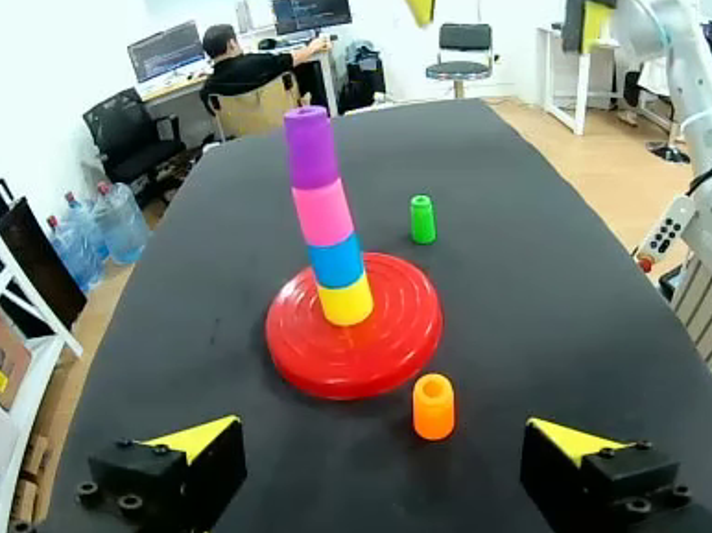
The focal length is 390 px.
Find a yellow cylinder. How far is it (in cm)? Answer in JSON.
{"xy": [345, 303], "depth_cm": 34.1}
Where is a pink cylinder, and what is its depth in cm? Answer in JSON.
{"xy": [323, 214], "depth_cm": 28.4}
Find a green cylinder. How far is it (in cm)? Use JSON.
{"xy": [423, 205], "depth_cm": 43.9}
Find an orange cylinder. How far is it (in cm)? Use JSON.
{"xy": [434, 390], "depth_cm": 26.9}
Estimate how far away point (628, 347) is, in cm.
31.7
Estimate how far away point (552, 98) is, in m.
2.865
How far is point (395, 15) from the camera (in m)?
2.703
